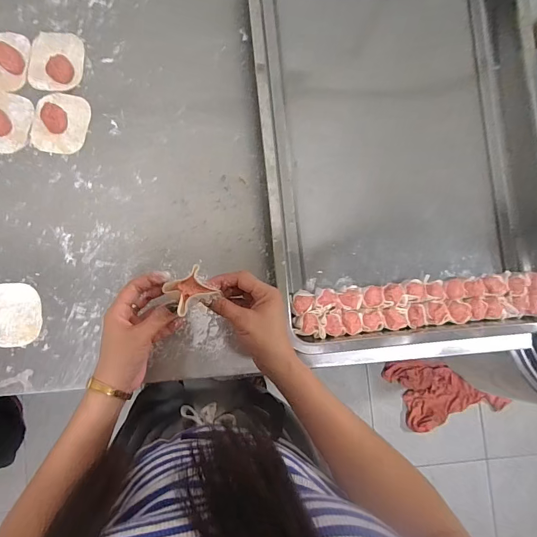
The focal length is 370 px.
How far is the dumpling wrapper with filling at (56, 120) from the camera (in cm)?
51.2
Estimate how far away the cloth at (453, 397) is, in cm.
135.8
